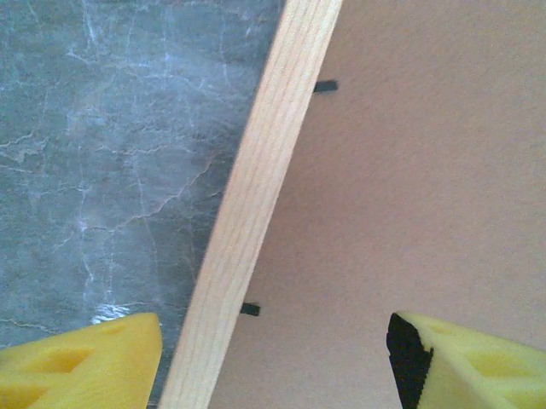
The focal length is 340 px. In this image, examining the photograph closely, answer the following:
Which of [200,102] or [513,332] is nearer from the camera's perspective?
[200,102]

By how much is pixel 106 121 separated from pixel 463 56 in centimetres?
15.3

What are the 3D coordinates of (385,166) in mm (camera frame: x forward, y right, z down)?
(144, 50, -17)

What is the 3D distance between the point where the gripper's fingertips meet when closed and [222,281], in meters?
0.034

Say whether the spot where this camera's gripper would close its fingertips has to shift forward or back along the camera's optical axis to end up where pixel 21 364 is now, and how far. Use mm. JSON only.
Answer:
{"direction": "back", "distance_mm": 29}

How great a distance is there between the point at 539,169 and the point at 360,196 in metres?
0.087

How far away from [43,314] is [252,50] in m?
0.141

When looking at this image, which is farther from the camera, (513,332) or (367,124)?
(513,332)

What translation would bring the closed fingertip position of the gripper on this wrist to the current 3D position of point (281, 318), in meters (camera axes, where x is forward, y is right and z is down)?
(0.055, 0.004, 0.016)

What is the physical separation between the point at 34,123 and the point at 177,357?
0.106 metres

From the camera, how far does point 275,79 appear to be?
0.114 metres

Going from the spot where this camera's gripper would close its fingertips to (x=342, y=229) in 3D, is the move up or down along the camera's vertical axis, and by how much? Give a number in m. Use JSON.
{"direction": "up", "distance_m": 0.024}

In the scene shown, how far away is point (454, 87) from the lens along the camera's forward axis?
0.144 meters

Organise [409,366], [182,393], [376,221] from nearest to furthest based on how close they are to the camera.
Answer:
[409,366]
[182,393]
[376,221]

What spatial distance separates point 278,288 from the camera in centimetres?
14.7

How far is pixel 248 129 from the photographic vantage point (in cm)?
11.6

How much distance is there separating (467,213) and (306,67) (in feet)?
0.331

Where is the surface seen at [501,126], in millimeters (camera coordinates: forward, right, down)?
(148, 103, -35)

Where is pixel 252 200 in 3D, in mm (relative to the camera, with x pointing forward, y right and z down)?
(119, -6, -2)

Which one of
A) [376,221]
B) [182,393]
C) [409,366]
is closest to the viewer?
[409,366]

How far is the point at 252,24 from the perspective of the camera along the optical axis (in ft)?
0.439

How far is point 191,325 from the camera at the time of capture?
123 mm

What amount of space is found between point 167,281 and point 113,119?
0.071m

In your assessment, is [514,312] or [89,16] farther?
[514,312]

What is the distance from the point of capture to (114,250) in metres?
0.141

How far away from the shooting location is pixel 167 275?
145mm

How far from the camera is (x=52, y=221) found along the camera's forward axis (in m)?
0.136
